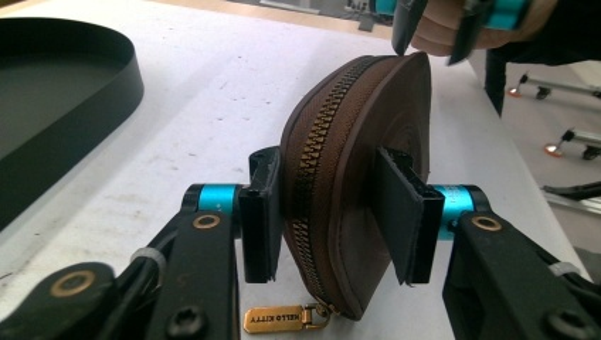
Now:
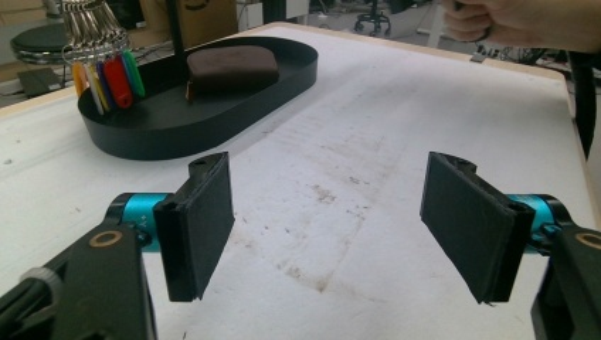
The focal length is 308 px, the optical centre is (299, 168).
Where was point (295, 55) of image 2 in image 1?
[100, 49]
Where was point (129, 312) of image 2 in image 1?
on the gripper
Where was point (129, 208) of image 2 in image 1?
on the gripper
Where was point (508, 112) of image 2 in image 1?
[430, 115]
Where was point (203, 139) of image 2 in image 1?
out of view
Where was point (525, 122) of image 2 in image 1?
[454, 130]
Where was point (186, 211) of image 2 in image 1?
on the gripper
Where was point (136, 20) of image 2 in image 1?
out of view
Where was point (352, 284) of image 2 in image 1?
out of view
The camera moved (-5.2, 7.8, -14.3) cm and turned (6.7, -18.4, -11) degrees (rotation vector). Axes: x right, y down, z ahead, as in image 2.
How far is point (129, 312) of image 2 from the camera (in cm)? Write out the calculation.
In image 1: it moves with the camera, so can't triangulate
Depth: about 5.0 cm
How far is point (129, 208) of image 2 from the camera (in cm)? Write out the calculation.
In image 1: it moves with the camera, so can't triangulate
Depth: about 8.4 cm
